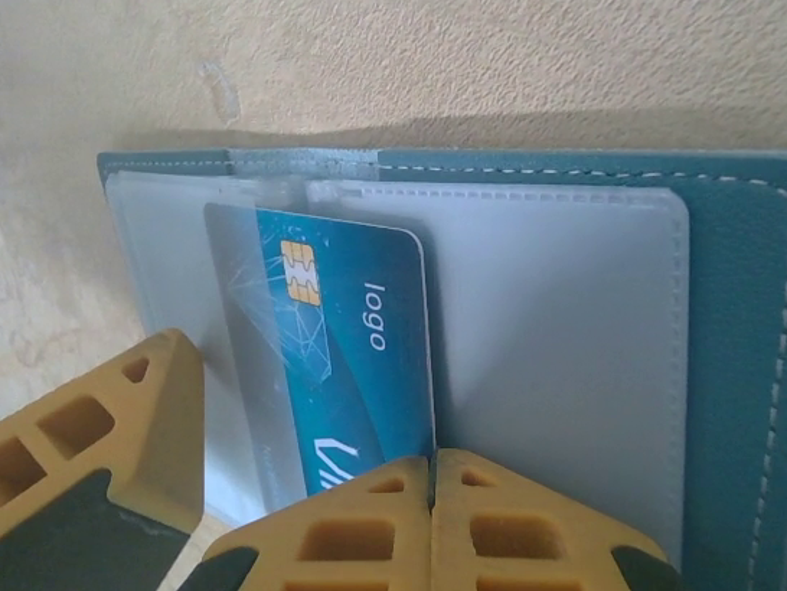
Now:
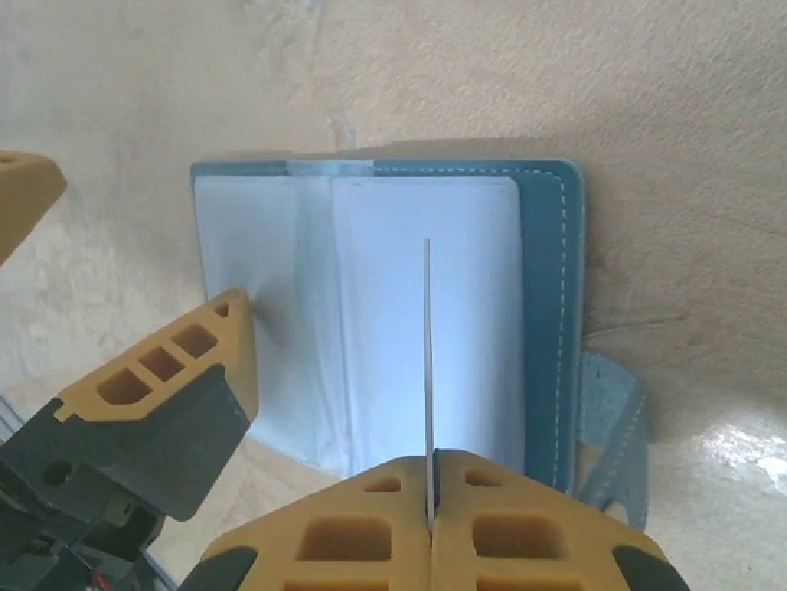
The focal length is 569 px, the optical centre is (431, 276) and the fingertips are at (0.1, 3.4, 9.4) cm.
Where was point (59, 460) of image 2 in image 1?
out of view
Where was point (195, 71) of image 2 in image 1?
[38, 8]
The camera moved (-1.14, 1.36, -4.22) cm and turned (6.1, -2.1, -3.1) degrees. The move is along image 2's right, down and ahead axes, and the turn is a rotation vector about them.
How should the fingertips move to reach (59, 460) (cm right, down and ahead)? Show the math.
Same point in image 1: out of view, so can't triangulate
Estimated depth ~ 12.7 cm
Right of the camera = (x - centre x) * depth / focal length = (59 - 431) * 12.7 / 569 = -8.3 cm
Down from the camera = (y - centre y) * depth / focal length = (460 - 276) * 12.7 / 569 = 4.1 cm
From the fingertips = (right, down, depth) - fingertips = (-8.3, 4.1, 12.7) - (0.1, 3.4, 9.4) = (-8.4, 0.7, 3.3) cm
Would closing now pinch that exact spot? no
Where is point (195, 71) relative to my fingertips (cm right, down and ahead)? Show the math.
Same point in image 1: (38, 8)
Lens distortion: small
Without the rotation = (38, 8) rotated by (-6.1, 2.1, 3.1) degrees = (97, 65)
Parallax in x = 97 - 195 = -98 px
Pixels from centre = 97 - 431 = -334 px
Depth = (focal length * move right - pixels from centre * move ahead) / parallax = (569 * (-1.14) - (-334) * (-4.22)) / (-98) = (-648.66 - 1409.48) / (-98) = -2058.14 / (-98) = 21.0 cm
Right of the camera = (x - centre x) * depth / focal length = (195 - 431) * 21.0 / 569 = -8.7 cm
Down from the camera = (y - centre y) * depth / focal length = (71 - 276) * 21.0 / 569 = -7.6 cm
From the fingertips = (right, down, depth) - fingertips = (-8.7, -7.6, 21.0) - (0.1, 3.4, 9.4) = (-8.8, -11.0, 11.6) cm
Would closing now pinch that exact spot? no
